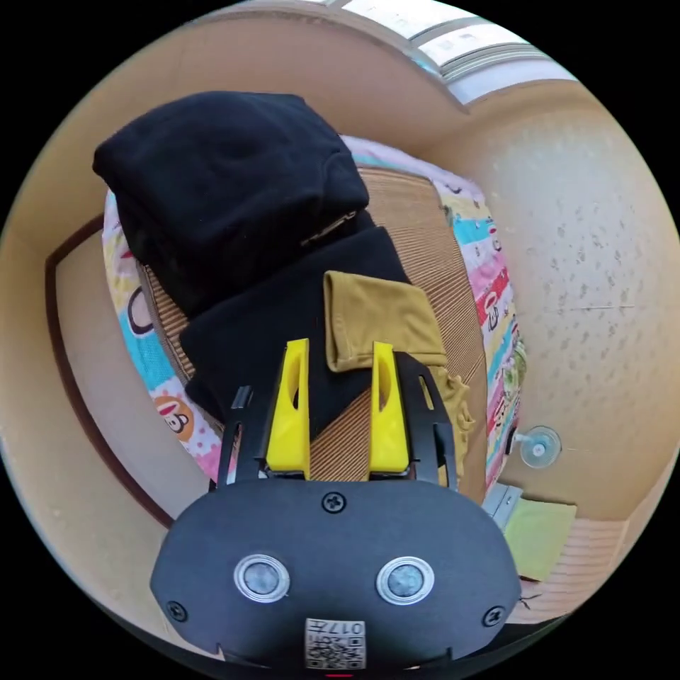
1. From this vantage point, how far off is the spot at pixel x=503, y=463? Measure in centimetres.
118.4 cm
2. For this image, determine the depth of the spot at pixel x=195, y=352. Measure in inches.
6.4 in
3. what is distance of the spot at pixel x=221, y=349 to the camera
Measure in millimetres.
177 mm
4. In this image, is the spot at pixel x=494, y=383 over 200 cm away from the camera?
no
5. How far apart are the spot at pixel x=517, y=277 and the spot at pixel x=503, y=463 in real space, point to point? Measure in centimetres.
148.4 cm
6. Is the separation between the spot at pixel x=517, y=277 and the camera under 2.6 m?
yes
